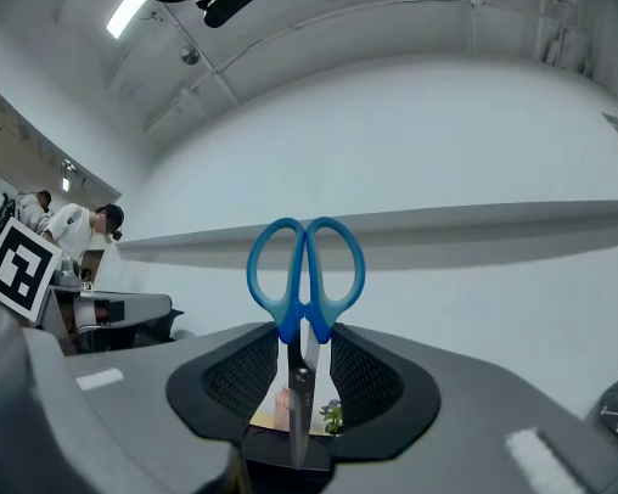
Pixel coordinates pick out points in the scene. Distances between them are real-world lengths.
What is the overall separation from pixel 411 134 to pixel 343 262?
62.1 centimetres

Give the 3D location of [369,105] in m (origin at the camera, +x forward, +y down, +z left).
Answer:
(0.821, -0.772, -0.333)

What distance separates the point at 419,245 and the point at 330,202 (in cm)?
37.8

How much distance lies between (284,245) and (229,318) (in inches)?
17.38

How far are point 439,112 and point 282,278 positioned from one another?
3.536ft

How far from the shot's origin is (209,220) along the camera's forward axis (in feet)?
2.92

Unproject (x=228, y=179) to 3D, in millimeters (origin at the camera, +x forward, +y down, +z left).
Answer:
(987, -395, 477)

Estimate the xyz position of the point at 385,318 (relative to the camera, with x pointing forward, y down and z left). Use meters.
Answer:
(0.595, 0.249, -0.264)

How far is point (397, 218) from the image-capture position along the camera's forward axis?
23.13 inches

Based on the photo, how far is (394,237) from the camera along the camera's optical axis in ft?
2.25

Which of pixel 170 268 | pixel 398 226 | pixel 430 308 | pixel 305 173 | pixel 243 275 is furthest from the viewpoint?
pixel 170 268

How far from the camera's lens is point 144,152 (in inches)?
76.12

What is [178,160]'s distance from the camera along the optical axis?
159.9 centimetres

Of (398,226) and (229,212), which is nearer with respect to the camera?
(398,226)

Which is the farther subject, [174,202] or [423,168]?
[174,202]

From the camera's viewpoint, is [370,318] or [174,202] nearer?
[370,318]

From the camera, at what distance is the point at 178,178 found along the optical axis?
135.2cm

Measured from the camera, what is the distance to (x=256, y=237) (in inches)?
34.92

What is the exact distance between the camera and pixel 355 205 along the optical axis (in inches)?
23.94

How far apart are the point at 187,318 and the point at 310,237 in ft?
3.72

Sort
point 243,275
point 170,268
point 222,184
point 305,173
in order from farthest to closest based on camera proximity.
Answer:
point 170,268 > point 222,184 > point 243,275 > point 305,173

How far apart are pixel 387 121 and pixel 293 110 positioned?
68.0cm

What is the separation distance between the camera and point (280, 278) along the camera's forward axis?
0.80 meters
